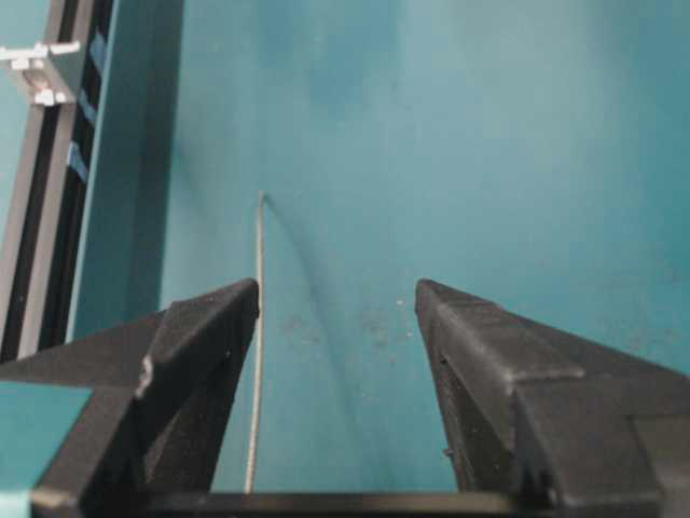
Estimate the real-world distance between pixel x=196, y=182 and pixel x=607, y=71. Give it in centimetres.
roughly 18.9 cm
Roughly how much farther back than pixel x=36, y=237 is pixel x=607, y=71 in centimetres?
By about 5.7 cm.
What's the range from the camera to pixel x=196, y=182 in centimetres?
It's roughly 29.7 cm from the lens.
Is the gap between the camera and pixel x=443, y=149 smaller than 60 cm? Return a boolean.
True
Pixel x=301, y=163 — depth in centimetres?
Pixel x=301, y=163 sits about 29.9 cm away.
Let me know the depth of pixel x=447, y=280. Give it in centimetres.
Roughly 27.5 cm.
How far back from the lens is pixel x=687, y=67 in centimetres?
Around 31.4 cm.
